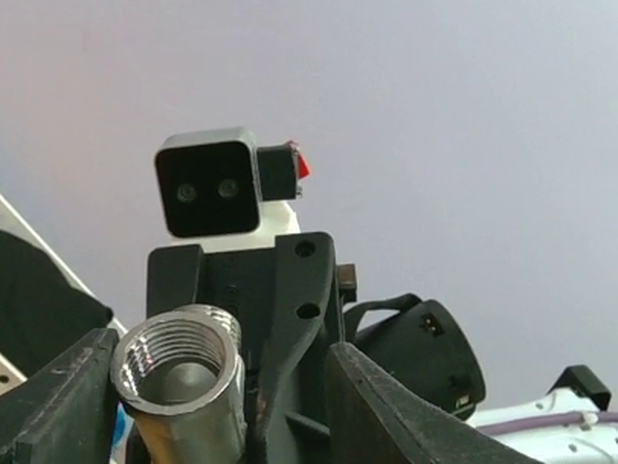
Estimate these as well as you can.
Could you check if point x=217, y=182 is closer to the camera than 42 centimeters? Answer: yep
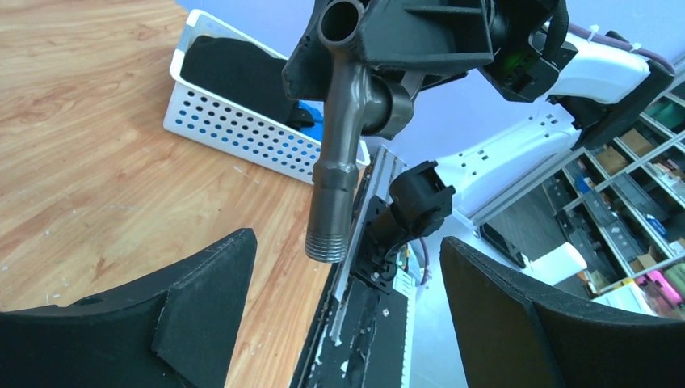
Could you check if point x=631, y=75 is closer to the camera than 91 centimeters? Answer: yep
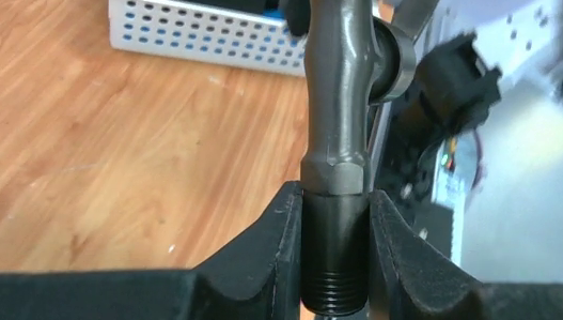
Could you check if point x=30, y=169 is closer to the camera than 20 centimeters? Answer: nope
